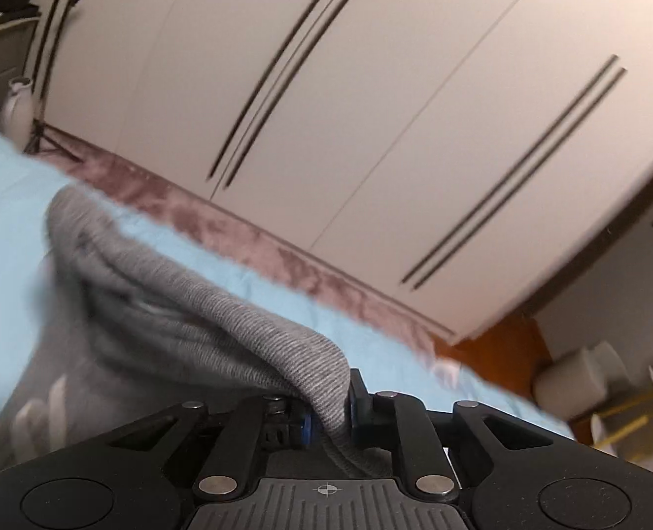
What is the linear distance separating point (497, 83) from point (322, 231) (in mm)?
801

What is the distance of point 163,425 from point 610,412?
2.259 m

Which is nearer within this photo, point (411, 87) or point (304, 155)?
point (411, 87)

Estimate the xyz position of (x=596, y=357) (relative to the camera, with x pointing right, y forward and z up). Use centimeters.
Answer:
(161.2, 172.5, -52.4)

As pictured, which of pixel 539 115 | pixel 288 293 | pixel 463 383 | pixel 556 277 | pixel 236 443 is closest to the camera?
pixel 236 443

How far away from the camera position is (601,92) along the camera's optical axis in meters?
0.899

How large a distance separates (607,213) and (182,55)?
1649 mm

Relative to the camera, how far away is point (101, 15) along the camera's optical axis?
2.627 ft

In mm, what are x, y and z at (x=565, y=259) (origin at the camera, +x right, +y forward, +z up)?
(1014, 1344, 38)

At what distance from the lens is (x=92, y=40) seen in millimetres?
850

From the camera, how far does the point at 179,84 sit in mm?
994

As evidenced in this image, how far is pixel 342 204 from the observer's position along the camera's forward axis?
127.2cm

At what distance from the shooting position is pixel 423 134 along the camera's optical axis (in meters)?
1.093

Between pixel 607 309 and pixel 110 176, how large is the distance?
9.368 feet

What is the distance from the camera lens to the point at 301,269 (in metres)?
1.396

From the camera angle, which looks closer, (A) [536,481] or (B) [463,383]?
(A) [536,481]

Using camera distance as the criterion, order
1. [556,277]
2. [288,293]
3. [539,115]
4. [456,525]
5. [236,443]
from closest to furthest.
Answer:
[456,525] → [236,443] → [288,293] → [539,115] → [556,277]

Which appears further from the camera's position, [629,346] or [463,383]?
[629,346]

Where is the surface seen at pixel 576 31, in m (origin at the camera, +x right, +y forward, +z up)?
(0.784, 0.792, 0.759)

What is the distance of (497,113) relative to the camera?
102.0 cm

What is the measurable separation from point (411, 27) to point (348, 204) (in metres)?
0.632

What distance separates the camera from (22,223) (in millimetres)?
326

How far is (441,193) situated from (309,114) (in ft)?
1.689
